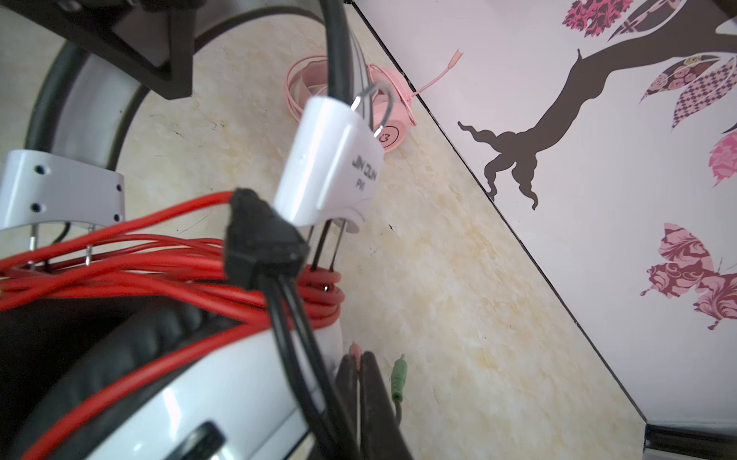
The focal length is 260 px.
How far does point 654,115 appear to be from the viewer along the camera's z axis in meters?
0.430

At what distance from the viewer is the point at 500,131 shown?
58.5 centimetres

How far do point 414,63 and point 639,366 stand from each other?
0.797 meters

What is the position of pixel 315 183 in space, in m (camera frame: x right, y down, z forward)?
(-0.014, -0.012, 0.069)

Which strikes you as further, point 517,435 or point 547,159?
point 547,159

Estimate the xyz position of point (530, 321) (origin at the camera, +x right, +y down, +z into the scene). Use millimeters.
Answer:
(304, 161, 513)

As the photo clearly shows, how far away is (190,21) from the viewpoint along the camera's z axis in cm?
11.2

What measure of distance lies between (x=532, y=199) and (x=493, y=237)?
13.5 cm

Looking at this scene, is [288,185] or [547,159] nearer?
[288,185]

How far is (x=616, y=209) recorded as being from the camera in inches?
19.99

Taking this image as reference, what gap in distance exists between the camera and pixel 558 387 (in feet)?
1.576

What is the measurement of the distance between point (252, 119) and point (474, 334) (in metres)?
0.478

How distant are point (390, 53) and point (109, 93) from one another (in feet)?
2.314

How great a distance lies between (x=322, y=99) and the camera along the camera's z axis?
6.9 centimetres

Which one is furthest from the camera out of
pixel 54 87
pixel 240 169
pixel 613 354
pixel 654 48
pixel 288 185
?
pixel 613 354

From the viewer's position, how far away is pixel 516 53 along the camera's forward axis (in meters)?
0.514

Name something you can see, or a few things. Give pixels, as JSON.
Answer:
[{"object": "pink plug", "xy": [354, 351]}]

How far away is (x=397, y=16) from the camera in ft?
2.084
